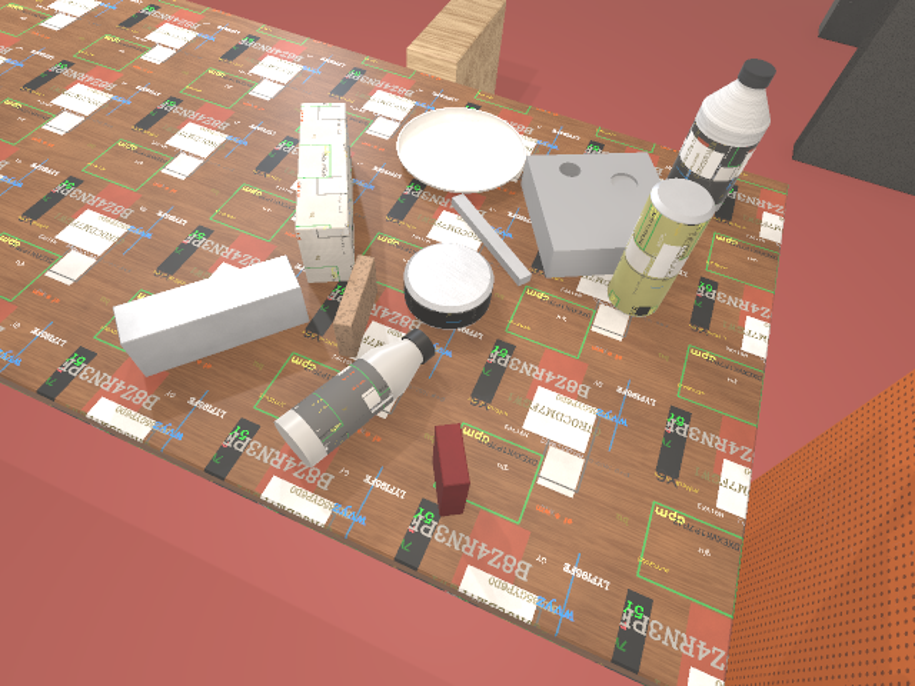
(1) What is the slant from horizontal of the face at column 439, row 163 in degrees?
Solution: 0
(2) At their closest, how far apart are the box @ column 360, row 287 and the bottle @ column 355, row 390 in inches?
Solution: 0.7
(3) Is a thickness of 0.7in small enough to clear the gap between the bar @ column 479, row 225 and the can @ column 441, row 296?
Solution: Yes.
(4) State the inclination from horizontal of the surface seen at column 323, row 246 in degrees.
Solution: 90
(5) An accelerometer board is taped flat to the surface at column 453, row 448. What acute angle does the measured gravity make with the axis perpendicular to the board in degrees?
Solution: 0
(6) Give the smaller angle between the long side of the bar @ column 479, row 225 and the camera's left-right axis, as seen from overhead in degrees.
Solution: 59
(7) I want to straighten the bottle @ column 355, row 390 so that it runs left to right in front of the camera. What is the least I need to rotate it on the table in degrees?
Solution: 45
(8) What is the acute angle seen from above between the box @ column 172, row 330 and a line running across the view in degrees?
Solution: 27
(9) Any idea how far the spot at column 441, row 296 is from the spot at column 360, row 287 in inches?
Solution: 2.9
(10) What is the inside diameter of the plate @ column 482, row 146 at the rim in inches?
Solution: 5.9
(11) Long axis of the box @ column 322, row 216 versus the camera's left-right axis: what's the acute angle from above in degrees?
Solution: 83
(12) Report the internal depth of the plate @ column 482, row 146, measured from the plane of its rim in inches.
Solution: 0.4
